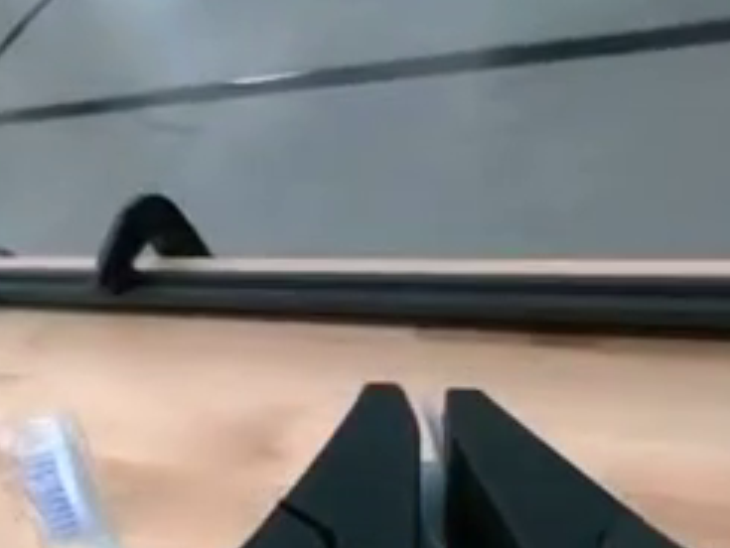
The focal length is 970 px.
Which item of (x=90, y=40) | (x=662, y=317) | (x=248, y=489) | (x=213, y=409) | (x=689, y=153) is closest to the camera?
(x=662, y=317)

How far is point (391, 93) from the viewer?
2254 millimetres

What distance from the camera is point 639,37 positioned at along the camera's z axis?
204.2 cm

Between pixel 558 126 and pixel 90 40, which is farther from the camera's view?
pixel 90 40

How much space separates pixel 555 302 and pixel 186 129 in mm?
2190

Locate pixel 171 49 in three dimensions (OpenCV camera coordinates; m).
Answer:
(-0.583, -0.675, 2.871)

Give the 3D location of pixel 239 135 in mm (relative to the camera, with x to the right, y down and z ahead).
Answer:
(-313, -345, 2390)

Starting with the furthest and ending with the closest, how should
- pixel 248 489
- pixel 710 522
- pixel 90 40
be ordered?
pixel 90 40 → pixel 248 489 → pixel 710 522

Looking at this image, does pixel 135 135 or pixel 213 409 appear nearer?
pixel 213 409

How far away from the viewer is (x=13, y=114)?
117.35 inches

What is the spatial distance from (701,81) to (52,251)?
1530 mm

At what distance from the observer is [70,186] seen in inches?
99.81

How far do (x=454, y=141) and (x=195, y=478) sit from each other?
1.634 meters

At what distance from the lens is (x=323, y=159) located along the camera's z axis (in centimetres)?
218.1

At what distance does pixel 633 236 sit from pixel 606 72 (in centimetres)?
48.7

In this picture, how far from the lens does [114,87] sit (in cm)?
283.5

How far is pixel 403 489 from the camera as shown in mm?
79

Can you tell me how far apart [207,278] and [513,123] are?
5.008ft

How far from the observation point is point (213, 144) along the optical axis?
2.407 metres

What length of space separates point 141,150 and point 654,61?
1311 millimetres

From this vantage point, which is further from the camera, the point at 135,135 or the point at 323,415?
the point at 135,135

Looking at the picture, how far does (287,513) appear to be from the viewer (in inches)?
2.95

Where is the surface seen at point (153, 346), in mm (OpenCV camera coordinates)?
(-121, 42, 550)
